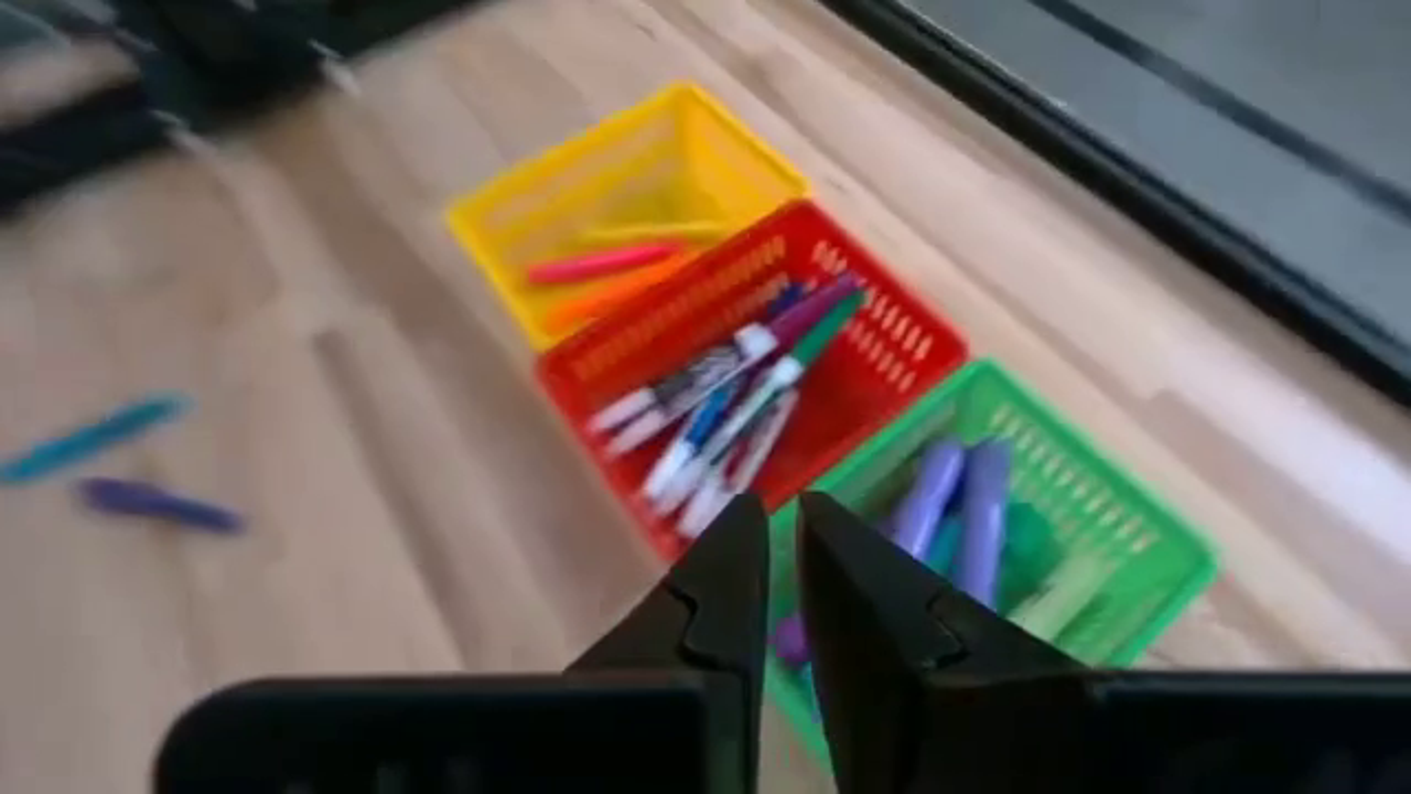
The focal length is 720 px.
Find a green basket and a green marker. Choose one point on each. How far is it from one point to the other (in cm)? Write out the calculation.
Green basket: at (1110, 521), depth ≈ 27.3 cm
Green marker: at (785, 371), depth ≈ 31.8 cm
Offset in the image plane ≈ 13.4 cm
Depth offset = 31.8 - 27.3 = 4.5 cm
Straight-line distance = √(offset in the image plane² + depth offset²) = √(13.4² + 4.5²) = 14.1 cm
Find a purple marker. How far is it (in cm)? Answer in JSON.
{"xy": [986, 462], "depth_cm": 29.1}
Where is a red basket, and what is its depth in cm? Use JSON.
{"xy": [898, 349], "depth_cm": 32.6}
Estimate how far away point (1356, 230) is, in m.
1.426
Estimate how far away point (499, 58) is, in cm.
50.4
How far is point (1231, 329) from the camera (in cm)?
35.3
